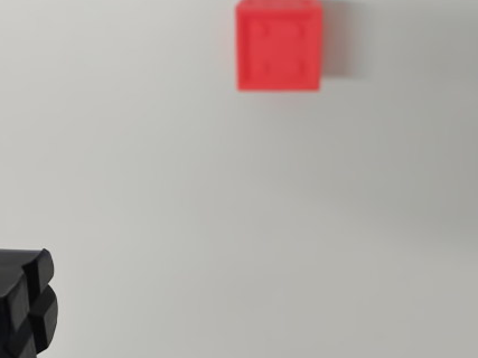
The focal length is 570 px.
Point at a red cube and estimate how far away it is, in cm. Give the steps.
Position in the image: (279, 30)
Opposite edges: (237, 44), (320, 44)
Apparent size = 320 - 237 = 83 px
Real size ≈ 5.2 cm
Distance = focal length · real size / apparent size = 570 · 5.2 / 83 = 35.7 cm
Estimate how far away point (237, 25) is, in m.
0.350
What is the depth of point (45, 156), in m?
0.425
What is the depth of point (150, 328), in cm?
46.6
